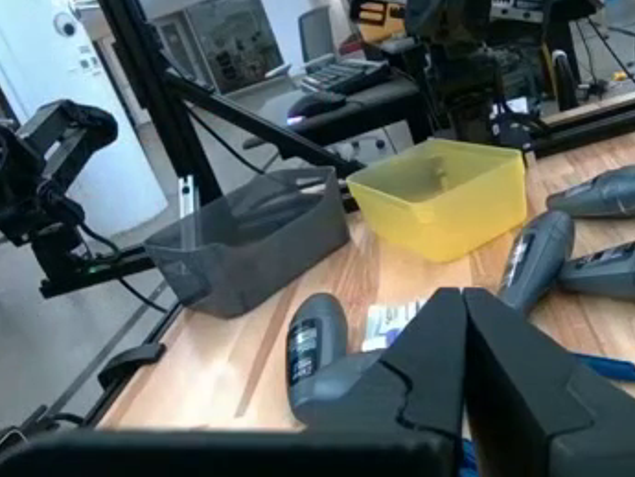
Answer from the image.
the point at (554, 76) distance from lens: 1.77 meters
the point at (253, 13) distance from viewpoint: 4.65 meters
measured distance the point at (578, 306) to the point at (120, 356): 0.43 meters
closer to viewer the point at (120, 356) vs the point at (10, 39): the point at (120, 356)
the point at (267, 24) z-depth: 4.85 meters
the point at (253, 13) ↔ the point at (10, 39) distance: 1.68 meters
distant one of the point at (578, 306), the point at (273, 256): the point at (273, 256)
